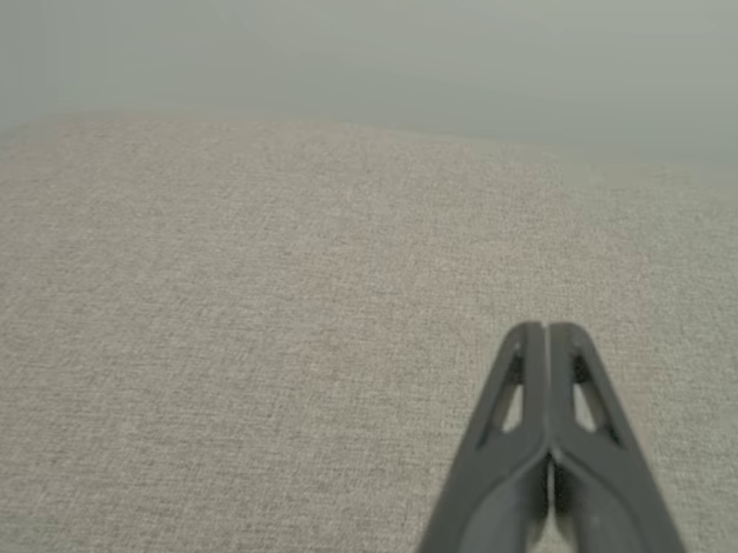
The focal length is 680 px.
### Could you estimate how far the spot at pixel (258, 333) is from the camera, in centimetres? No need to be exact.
29 cm

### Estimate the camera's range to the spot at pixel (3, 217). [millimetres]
384 mm

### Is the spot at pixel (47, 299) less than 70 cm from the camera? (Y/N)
Y

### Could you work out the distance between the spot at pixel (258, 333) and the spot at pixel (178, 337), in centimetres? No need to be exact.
3 cm

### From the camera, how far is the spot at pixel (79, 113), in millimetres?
522 mm

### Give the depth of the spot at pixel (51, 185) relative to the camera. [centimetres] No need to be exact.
41 cm

